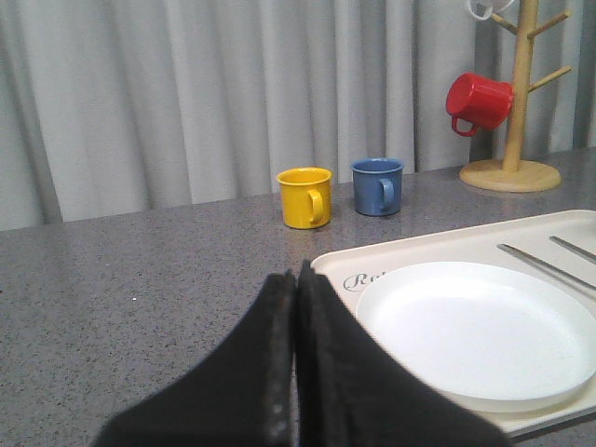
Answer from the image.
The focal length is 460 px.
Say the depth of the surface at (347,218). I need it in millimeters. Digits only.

663

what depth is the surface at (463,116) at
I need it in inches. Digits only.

28.4

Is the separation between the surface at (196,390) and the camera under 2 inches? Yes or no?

No

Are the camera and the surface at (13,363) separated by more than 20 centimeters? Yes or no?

Yes

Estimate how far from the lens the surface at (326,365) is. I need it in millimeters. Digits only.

77

